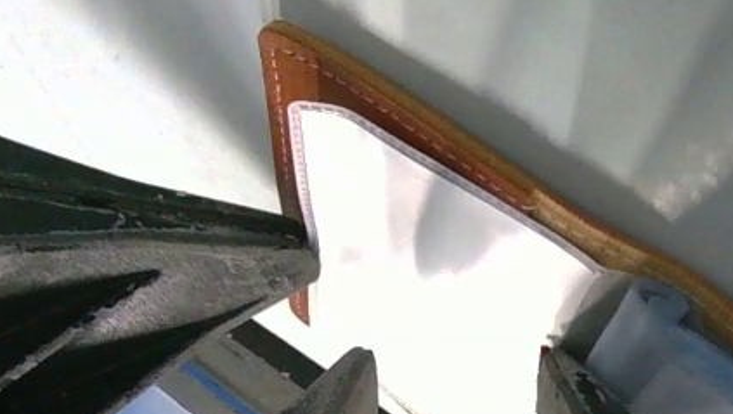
What's the distance to pixel [706, 84] from the camera position? Round it. Don't use digits.
Nine centimetres.
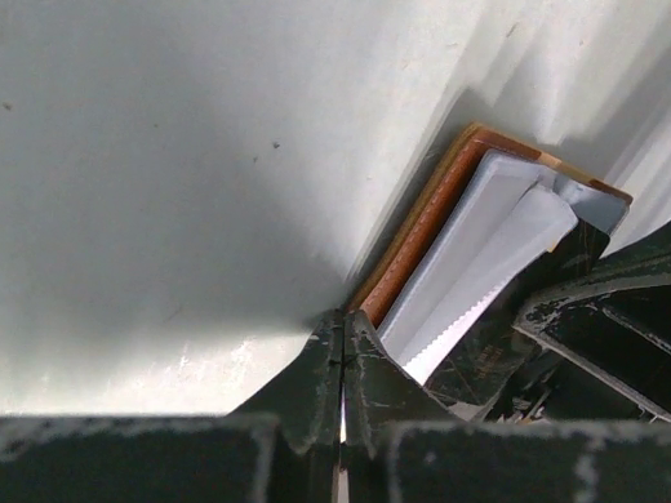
What's the distance to pixel [652, 127] from the camera position? Round it. Don't use digits.
Twenty-five centimetres.
